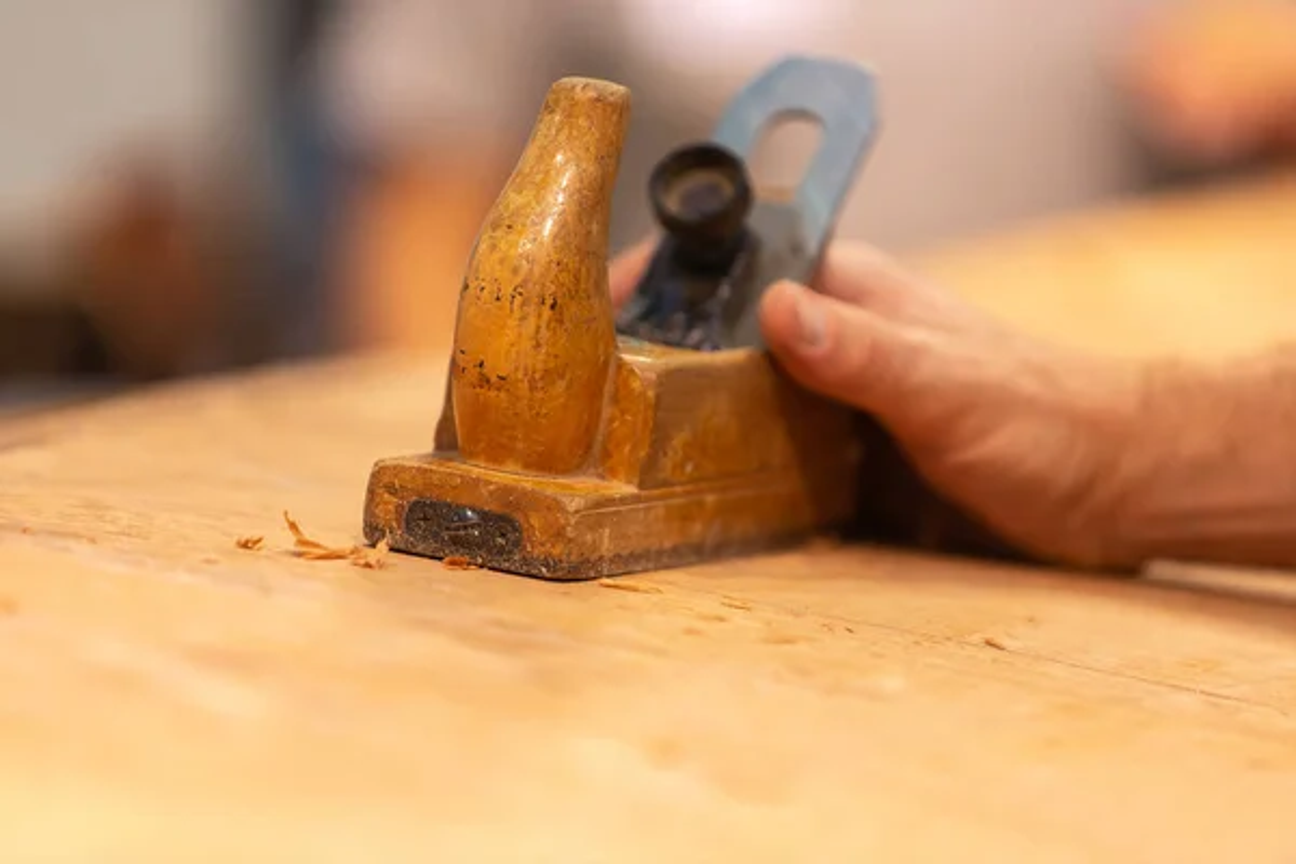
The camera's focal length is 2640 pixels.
[request] To pick up the wooden plane knob, how wide is it across, in m?
[reply] 0.039 m wide.
[request] How far does the wooden plane knob lie from the point of view of this shot, in m?
[reply] Its depth is about 0.700 m.
[request] Roughly how long would you say the wood shaving @ (335, 551) is, in m?
[reply] I'd guess 0.027 m.
[request] How long is the wooden plane knob physically, in m?
[reply] My estimate is 0.106 m.
